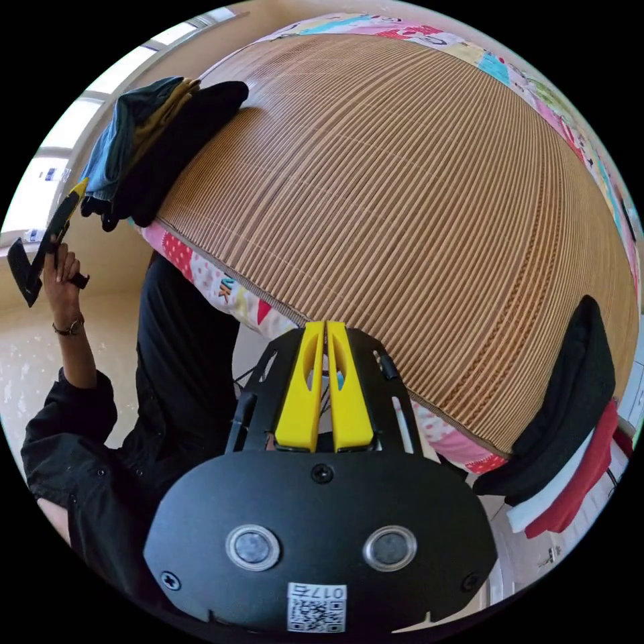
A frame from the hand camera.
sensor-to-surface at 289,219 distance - 21.2 cm
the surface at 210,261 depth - 23.6 cm
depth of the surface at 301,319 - 22.9 cm
